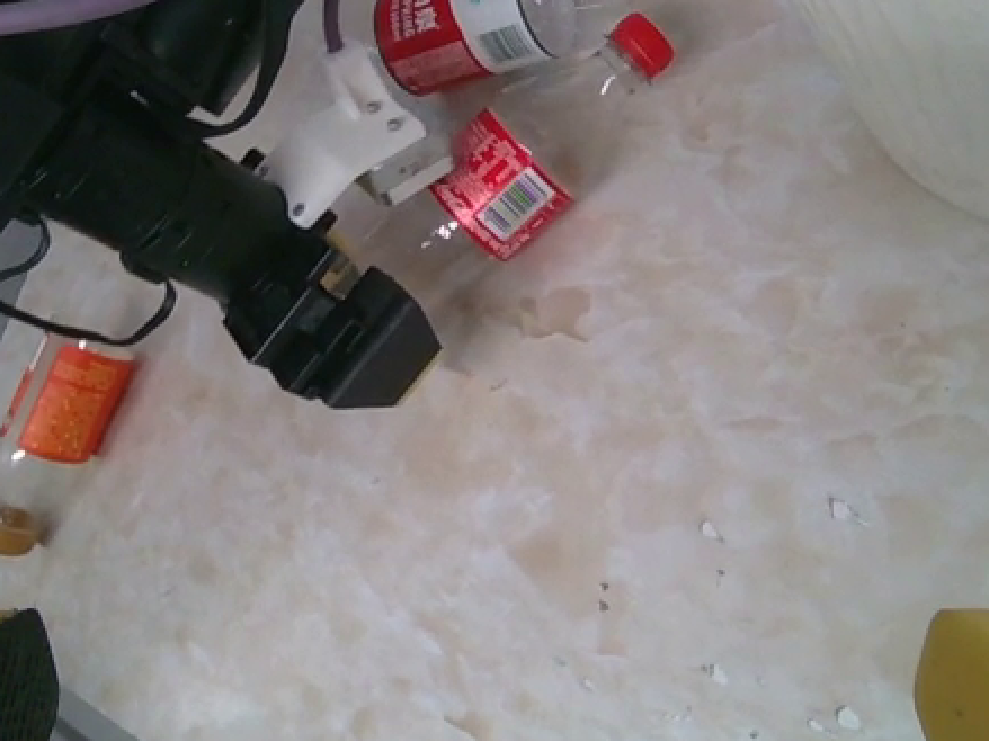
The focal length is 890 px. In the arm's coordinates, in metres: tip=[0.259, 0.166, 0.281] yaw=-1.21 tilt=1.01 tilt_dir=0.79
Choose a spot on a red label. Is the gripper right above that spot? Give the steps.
Red label: at (496, 192)
Going straight down, the gripper lands at: (920, 699)
Gap right in the picture ≈ -0.135 m
Gap up in the picture ≈ 0.225 m
Picture right, in the arm's axes = (cos(yaw), sin(yaw)) = (cos(-1.21), sin(-1.21)) = (0.353, -0.936)
Picture up, in the arm's axes = (-sin(yaw), cos(yaw)) = (0.936, 0.353)
Move = gap right × picture right + gap up × picture up = -0.135 × (0.353, -0.936) + 0.225 × (0.936, 0.353) = (0.163, 0.206) m
New position = tip + move = (0.259, 0.166) + (0.163, 0.206) = (0.422, 0.372) m
Length of the move = √(0.163² + 0.206²) = 0.263 m
Lined up (within 0.02 m)? 0.263 ≥ 0.02, so no
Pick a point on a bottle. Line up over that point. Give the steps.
Bottle: at (532, 1)
Going straight down, the gripper lands at: (920, 699)
Gap right in the picture ≈ -0.104 m
Gap up in the picture ≈ 0.318 m
Picture right, in the arm's axes = (cos(yaw), sin(yaw)) = (cos(-1.21), sin(-1.21)) = (0.353, -0.936)
Picture up, in the arm's axes = (-sin(yaw), cos(yaw)) = (0.936, 0.353)
Move = gap right × picture right + gap up × picture up = -0.104 × (0.353, -0.936) + 0.318 × (0.936, 0.353) = (0.261, 0.210) m
New position = tip + move = (0.259, 0.166) + (0.261, 0.210) = (0.520, 0.376) m
Length of the move = √(0.261² + 0.210²) = 0.335 m
Already lined up (within 0.02 m)? 0.335 ≥ 0.02, so no
